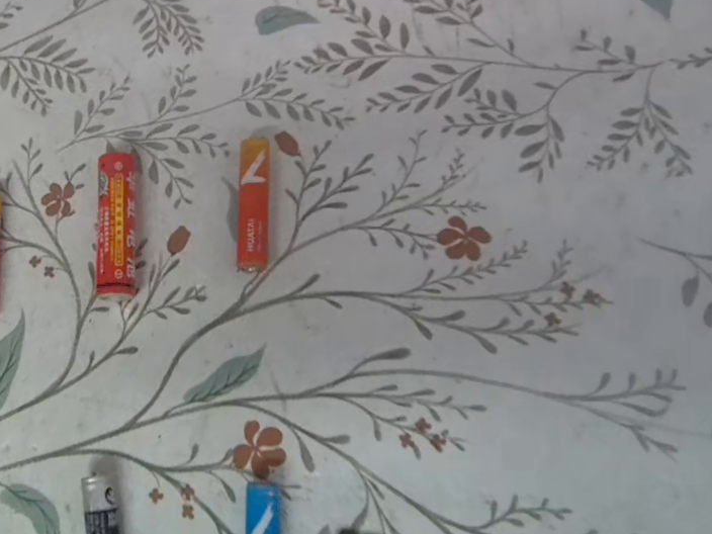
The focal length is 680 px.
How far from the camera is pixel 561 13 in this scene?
0.875 ft

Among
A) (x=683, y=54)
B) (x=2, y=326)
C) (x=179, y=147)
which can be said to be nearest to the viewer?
(x=2, y=326)

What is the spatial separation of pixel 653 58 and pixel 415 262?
0.104 meters

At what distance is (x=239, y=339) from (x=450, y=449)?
0.069 meters

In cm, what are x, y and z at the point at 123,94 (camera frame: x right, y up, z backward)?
(-8.7, 6.1, -24.4)

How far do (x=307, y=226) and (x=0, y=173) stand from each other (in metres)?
0.117

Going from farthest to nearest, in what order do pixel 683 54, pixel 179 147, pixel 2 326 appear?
pixel 683 54 → pixel 179 147 → pixel 2 326

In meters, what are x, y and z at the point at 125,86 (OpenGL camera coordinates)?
(-0.087, 0.065, -0.244)

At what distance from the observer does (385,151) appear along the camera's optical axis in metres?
0.248

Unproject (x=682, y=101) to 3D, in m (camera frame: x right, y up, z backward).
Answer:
(0.099, 0.052, -0.261)

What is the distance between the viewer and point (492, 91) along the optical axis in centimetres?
25.7

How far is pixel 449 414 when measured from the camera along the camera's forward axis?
0.229 meters

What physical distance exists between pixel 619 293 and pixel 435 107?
77mm

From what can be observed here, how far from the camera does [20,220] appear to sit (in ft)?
0.746

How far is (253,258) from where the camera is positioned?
225 mm

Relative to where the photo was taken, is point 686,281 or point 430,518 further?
point 686,281

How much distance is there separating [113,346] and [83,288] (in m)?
0.022

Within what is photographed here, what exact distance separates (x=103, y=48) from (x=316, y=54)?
8.3cm

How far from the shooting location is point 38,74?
0.794 feet

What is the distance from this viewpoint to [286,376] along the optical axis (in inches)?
8.90

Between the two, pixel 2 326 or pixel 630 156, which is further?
pixel 630 156

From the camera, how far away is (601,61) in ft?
0.862

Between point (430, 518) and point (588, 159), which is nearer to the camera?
point (430, 518)
